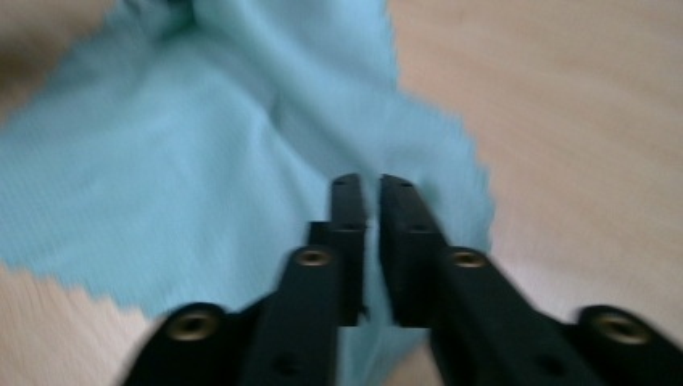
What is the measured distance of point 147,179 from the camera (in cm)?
16.0

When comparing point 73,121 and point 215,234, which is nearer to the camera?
point 215,234

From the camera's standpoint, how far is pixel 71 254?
0.147 metres

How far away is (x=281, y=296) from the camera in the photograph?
60 mm

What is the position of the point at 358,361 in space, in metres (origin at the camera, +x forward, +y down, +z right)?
(0.103, 0.050, 0.005)

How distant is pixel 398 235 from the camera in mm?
76

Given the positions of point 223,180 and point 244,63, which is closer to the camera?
point 223,180

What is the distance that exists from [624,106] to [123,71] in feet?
0.858

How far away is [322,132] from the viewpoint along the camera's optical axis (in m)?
0.164

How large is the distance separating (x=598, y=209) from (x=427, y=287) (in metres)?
0.118

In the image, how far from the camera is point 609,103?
174 mm

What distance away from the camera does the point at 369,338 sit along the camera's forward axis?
10.7cm

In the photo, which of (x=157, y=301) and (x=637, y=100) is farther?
(x=637, y=100)

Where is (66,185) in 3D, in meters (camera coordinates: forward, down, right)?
(0.161, -0.003, -0.127)

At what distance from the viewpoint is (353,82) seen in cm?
17.1

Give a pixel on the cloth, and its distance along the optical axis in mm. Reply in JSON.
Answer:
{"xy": [200, 161], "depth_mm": 162}

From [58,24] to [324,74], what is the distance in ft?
0.584

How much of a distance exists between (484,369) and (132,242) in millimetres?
139
